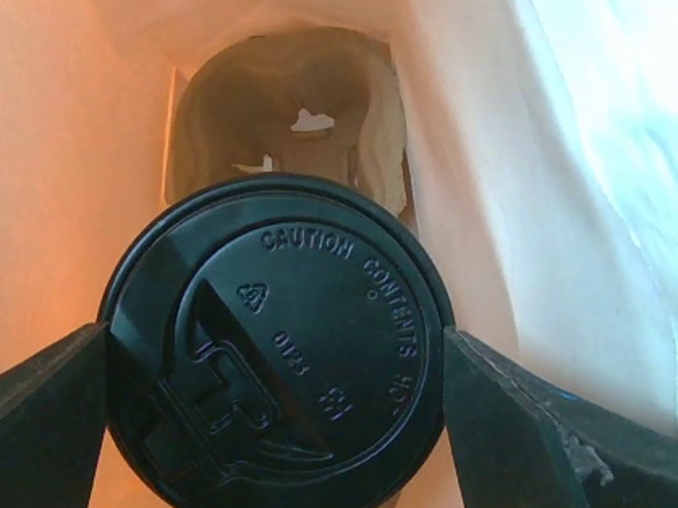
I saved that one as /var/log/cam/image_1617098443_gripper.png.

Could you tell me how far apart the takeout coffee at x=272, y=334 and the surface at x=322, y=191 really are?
33 mm
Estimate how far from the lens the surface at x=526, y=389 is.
About 106 mm.
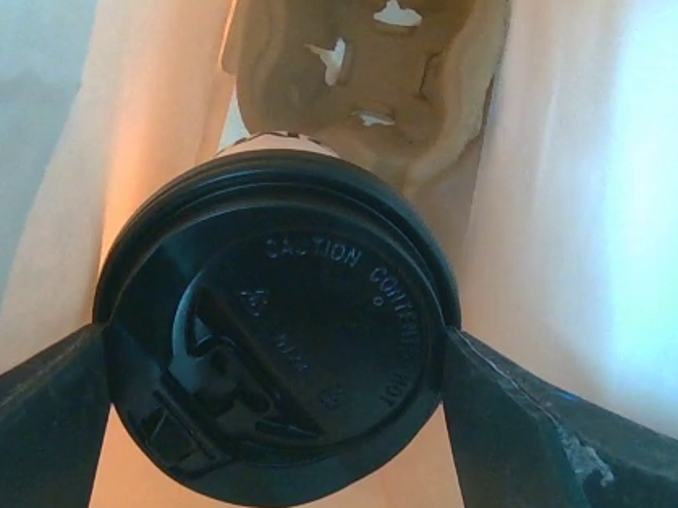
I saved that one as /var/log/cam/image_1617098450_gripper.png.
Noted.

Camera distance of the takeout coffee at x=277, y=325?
139 mm.
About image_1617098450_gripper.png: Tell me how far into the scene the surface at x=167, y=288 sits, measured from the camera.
It's 133 mm away.
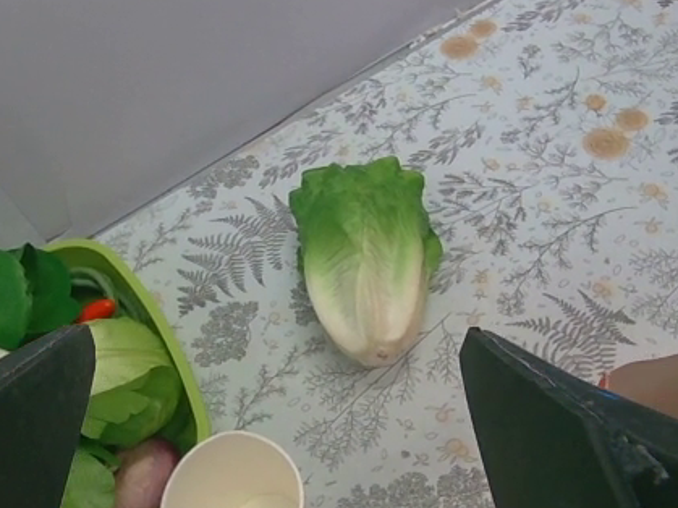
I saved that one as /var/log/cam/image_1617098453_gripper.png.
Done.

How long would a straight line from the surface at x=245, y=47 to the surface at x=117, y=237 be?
Around 233 mm.
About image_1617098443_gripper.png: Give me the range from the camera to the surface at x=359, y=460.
Looks like 142 mm.
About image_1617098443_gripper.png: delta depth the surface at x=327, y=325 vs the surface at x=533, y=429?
Depth difference is 43 mm.
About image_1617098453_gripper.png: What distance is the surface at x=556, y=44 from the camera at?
I'd estimate 713 mm.
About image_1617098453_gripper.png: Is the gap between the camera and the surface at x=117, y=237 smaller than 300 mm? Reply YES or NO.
NO
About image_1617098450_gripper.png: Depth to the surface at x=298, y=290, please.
Its depth is about 137 mm.
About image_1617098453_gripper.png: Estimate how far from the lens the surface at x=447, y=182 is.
I'd say 625 mm.
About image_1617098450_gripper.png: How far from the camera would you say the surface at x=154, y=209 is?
131 mm or so.
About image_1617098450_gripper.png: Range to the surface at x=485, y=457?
It's roughly 117 mm from the lens.
